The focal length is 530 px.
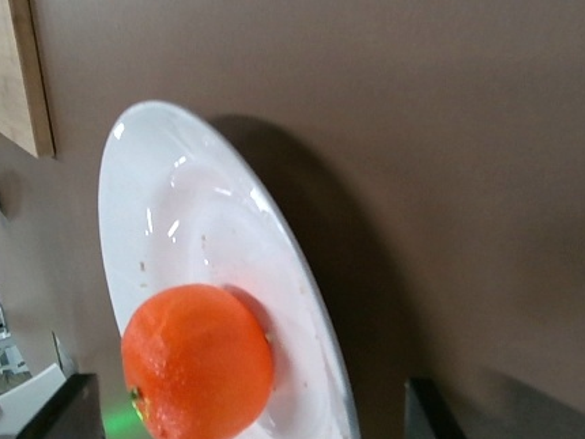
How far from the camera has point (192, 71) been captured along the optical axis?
255mm

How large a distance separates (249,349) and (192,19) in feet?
0.504

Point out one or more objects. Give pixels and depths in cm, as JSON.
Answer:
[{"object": "orange", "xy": [197, 369], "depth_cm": 21.4}, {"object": "plate", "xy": [304, 415], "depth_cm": 22.7}]

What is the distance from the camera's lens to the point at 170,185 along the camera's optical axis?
26.0cm

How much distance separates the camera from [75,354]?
0.643 meters

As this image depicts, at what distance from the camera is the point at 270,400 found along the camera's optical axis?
24.7 centimetres

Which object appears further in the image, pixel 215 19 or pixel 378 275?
pixel 215 19

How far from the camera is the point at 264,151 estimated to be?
225 mm

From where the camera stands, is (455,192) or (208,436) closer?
(455,192)

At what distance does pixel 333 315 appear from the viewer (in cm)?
21.6

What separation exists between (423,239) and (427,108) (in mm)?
42

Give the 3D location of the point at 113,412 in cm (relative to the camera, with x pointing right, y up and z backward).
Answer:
(-19.0, -20.5, -56.4)

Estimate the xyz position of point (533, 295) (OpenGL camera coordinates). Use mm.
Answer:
(66, -21, -145)

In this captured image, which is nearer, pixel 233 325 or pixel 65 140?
pixel 233 325

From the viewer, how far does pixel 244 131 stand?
23.4cm

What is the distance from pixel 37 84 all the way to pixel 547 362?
0.472m

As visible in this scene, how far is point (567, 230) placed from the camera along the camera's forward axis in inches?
5.22

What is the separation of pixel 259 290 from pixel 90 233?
0.287m
